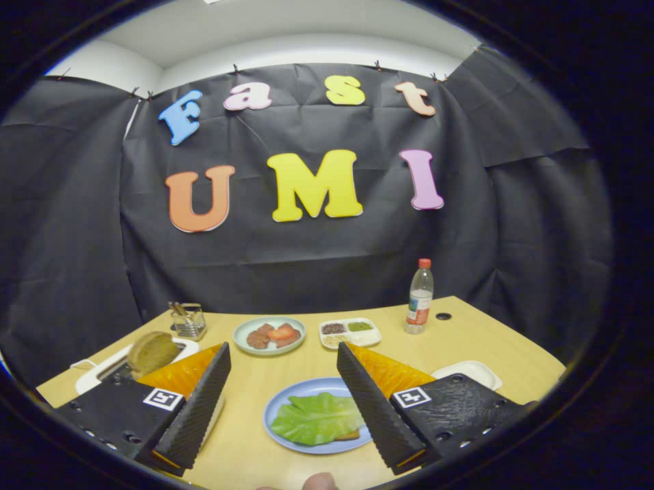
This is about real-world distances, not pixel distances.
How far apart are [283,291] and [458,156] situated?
3.577 ft

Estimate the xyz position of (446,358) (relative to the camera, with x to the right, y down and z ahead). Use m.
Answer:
(0.297, 0.295, 0.386)

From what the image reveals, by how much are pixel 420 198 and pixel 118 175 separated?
1.394 meters

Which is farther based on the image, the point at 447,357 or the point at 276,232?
the point at 276,232

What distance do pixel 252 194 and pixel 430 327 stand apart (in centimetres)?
82.9

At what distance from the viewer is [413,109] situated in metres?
0.819

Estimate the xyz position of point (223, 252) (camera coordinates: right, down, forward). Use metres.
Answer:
(-0.403, 0.035, 0.796)

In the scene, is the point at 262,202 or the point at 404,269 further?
the point at 404,269

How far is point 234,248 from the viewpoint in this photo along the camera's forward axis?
2.635 feet

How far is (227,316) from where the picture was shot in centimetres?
68.3

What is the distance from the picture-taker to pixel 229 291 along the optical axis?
2.622 feet

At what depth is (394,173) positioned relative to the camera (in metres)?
0.861

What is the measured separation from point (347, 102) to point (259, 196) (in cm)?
66.4

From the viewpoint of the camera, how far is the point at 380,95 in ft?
2.676

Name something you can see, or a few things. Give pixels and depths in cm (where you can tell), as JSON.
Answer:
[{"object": "water bottle", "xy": [420, 295]}, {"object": "divided seasoning tray", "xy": [350, 332], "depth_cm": 55.7}, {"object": "glass holder", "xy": [188, 320]}]

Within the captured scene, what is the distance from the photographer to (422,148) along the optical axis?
84.7 cm

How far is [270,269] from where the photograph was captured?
82.6 cm

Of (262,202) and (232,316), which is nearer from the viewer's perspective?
(232,316)
